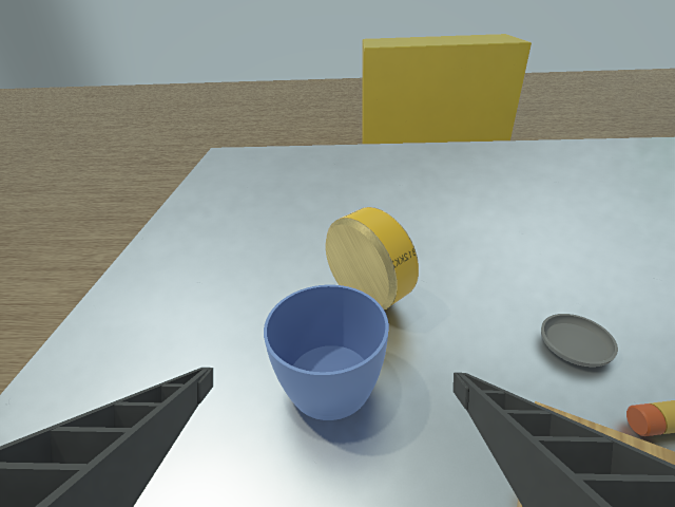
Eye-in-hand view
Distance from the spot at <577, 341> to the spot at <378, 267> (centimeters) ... 16.6 cm
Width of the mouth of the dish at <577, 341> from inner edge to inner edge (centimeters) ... 4.8 cm
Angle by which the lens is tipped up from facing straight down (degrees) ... 56 degrees
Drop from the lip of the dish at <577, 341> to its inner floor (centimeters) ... 0.6 cm
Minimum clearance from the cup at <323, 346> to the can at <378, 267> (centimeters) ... 3.1 cm
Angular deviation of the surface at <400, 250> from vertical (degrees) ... 37 degrees
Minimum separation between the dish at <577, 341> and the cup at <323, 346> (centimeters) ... 13.2 cm
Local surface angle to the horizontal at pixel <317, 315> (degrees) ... 82 degrees
